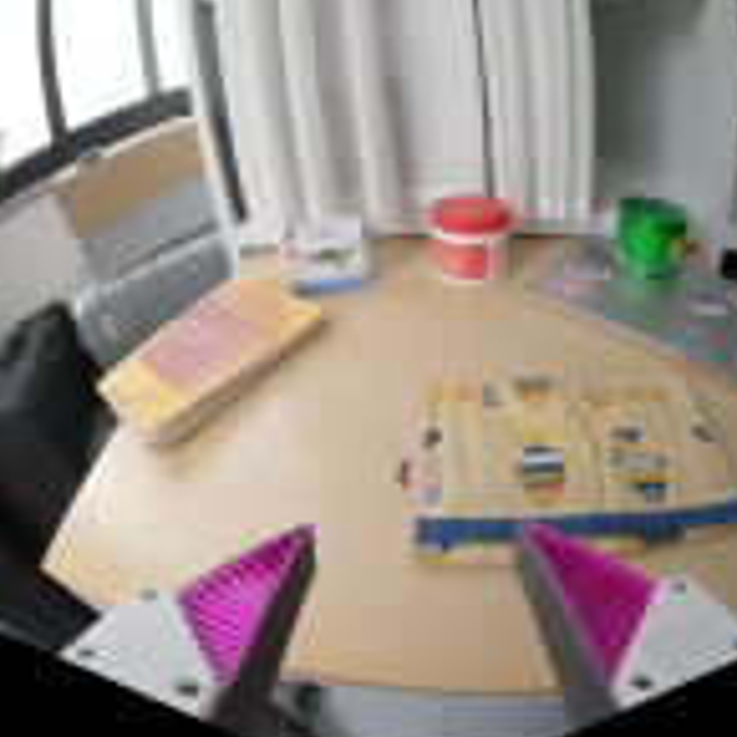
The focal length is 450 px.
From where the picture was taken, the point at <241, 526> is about 31 centimetres away.
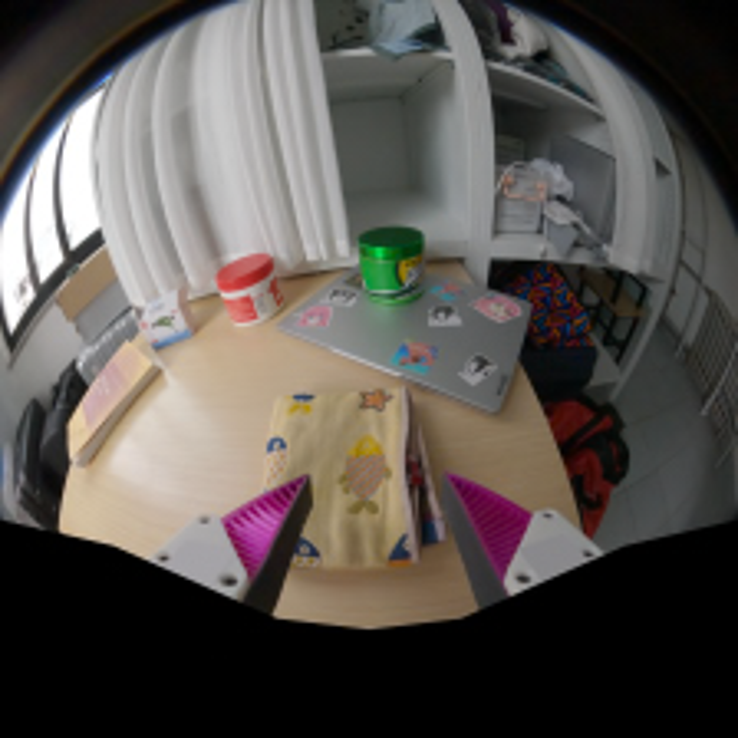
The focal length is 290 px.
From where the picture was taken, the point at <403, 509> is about 20 centimetres away.
